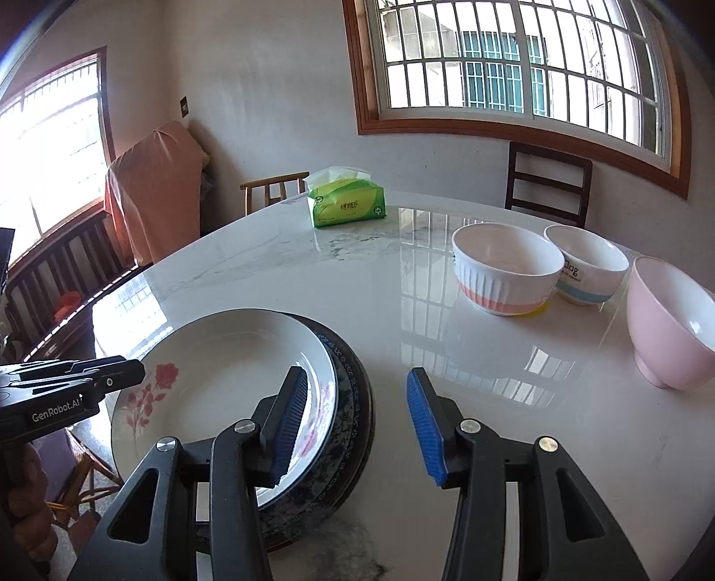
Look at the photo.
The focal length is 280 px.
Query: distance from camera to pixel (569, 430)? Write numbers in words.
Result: five inches
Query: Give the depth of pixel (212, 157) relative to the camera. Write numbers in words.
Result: seventy-one inches
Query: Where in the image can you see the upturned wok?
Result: not in this picture
